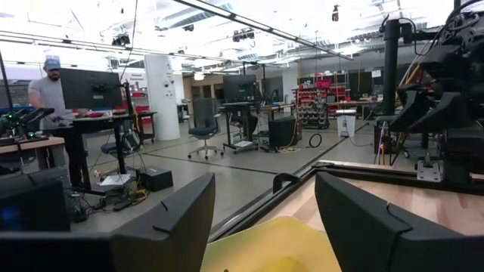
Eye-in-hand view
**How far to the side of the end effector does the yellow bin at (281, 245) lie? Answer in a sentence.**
The lateral offset of the yellow bin from the gripper fingertips is 5.3 centimetres right.

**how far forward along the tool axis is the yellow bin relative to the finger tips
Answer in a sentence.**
To be level with the yellow bin, the gripper must still advance 23.3 centimetres.

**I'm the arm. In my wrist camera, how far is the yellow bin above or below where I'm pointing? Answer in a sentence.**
In the eye-in-hand camera, the up/down gap between the gripper's aim and the yellow bin is 26.0 centimetres down.

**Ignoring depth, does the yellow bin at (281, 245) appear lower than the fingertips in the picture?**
Yes.

